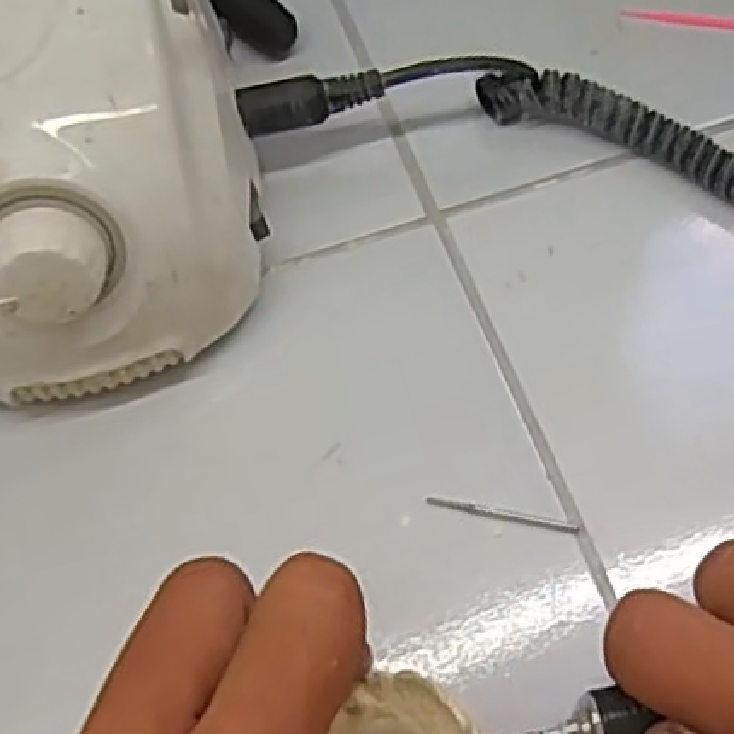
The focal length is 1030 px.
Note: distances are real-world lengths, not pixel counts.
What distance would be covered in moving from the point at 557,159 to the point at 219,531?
0.165 meters

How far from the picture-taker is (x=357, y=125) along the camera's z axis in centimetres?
36.2

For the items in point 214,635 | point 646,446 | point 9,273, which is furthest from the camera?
point 646,446

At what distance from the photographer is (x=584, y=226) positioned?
33.5 centimetres

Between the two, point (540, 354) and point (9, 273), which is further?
point (540, 354)

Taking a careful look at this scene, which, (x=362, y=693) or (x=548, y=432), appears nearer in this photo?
(x=362, y=693)

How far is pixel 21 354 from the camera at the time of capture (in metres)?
0.297

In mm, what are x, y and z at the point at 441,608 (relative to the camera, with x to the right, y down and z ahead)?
(21, 66, 286)

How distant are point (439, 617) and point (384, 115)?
174 millimetres

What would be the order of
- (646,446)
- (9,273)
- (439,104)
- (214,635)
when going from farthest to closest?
(439,104) → (646,446) → (9,273) → (214,635)

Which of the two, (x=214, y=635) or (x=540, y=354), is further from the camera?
(x=540, y=354)

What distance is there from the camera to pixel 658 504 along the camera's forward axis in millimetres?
296

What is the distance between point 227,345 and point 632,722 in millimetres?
166

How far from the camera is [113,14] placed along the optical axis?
0.286 meters

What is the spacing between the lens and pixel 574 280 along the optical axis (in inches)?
12.87

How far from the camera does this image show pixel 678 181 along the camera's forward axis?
33.5 centimetres

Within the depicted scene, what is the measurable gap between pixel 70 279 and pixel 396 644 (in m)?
0.127

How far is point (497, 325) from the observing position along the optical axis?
0.324 meters

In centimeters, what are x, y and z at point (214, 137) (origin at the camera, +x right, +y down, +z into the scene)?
(-4.2, -6.5, 29.7)

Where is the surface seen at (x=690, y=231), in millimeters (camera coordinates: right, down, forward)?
(106, -45, 327)

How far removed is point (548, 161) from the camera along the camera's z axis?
0.350 meters

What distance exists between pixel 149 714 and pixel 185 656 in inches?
0.55

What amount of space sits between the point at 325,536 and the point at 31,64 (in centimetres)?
14.8
